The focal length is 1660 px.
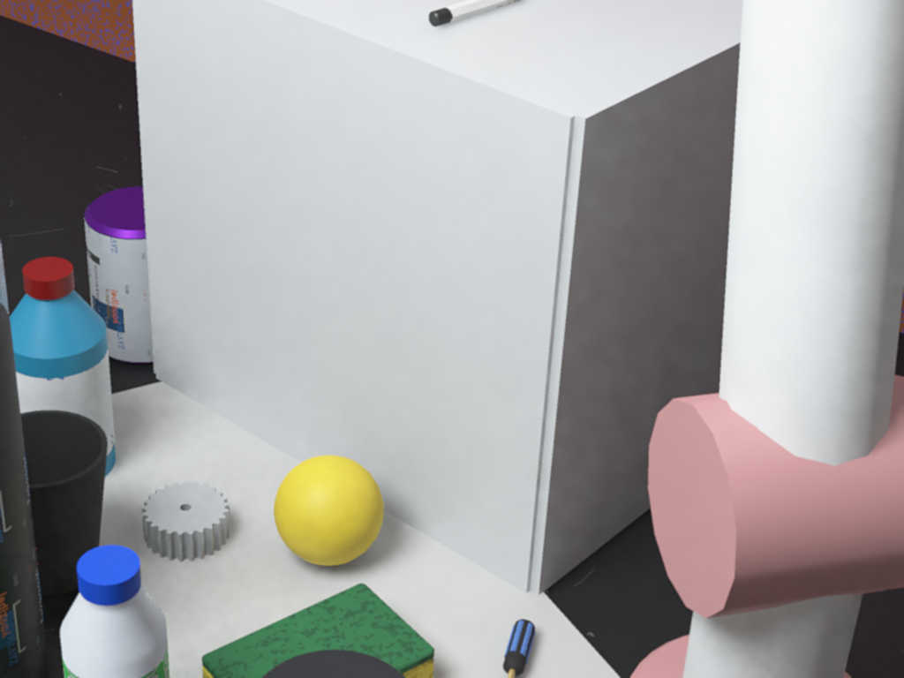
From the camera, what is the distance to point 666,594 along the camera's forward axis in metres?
1.012

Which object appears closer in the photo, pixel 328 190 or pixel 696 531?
pixel 696 531

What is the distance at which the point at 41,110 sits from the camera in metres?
1.552

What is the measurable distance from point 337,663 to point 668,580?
0.306 meters

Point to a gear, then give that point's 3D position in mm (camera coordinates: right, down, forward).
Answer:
[185,521], at (-162, 111, 1012)

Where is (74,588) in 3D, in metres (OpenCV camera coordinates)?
(-0.224, 0.148, 0.986)

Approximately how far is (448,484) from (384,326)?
105mm

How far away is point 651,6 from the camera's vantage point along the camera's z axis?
0.974 m

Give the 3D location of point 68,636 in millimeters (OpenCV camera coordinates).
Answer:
(-188, 145, 812)

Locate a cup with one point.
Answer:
(66, 500)

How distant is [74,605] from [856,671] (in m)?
0.449

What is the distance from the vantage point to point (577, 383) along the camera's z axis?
93.7 centimetres

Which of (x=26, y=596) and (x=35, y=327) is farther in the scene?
(x=35, y=327)

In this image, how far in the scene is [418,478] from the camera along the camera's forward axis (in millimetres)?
1028

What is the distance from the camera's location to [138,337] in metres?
1.181

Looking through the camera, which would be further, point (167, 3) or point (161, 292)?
point (161, 292)

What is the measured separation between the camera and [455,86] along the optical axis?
880 mm

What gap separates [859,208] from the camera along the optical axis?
707 mm

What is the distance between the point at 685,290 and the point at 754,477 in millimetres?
272
